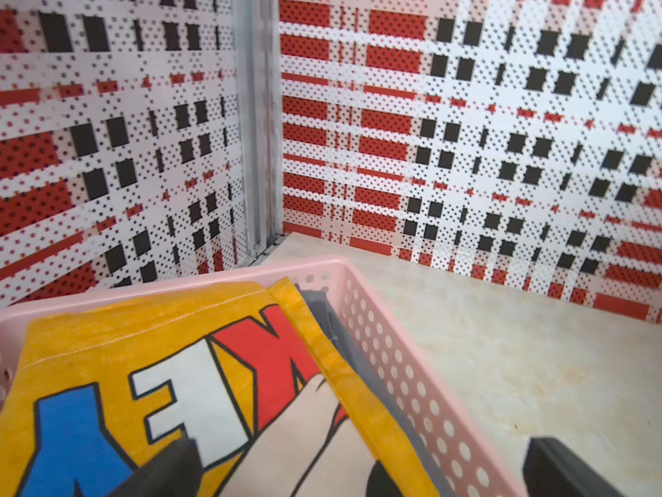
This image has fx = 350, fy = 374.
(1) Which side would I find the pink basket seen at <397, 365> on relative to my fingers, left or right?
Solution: right
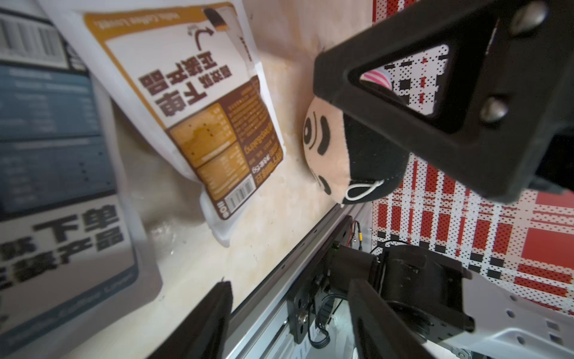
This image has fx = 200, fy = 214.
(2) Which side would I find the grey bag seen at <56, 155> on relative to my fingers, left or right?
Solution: left
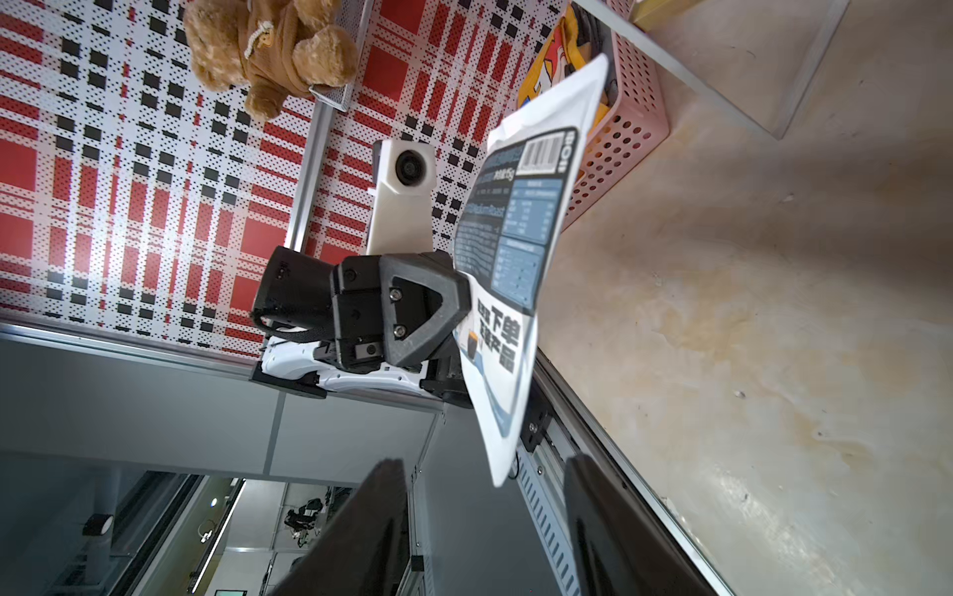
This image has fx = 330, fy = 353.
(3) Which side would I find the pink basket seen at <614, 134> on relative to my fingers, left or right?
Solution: right
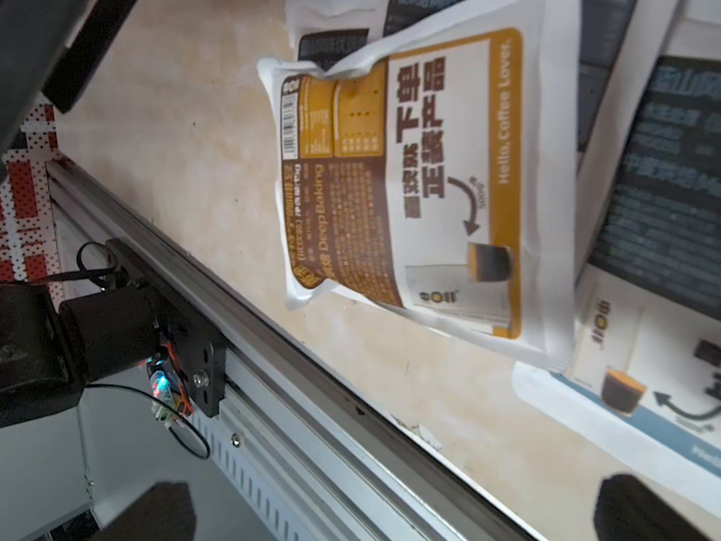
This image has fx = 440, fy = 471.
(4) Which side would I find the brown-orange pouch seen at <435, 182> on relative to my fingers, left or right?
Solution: right
